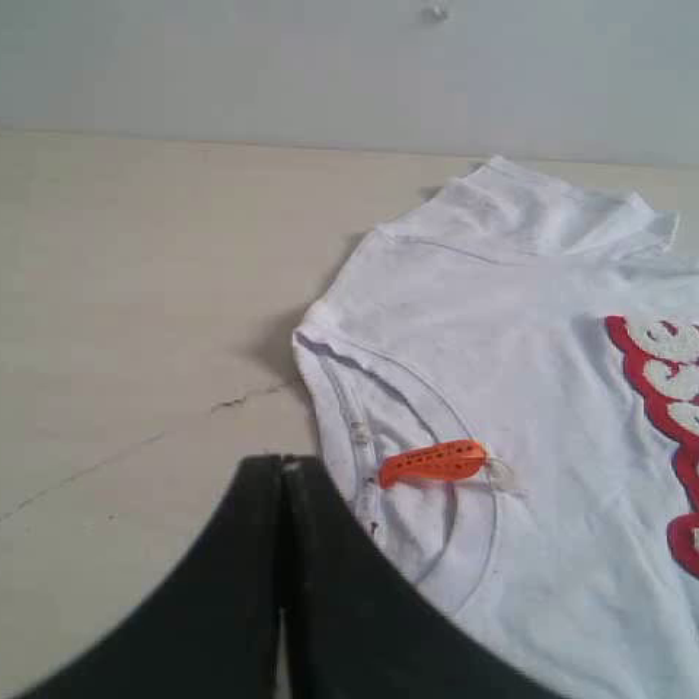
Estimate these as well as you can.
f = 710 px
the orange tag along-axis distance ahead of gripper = 0.186 meters
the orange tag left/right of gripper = Right
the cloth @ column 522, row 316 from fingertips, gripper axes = Right: 0.156 meters; down: 0.092 meters; forward: 0.337 meters
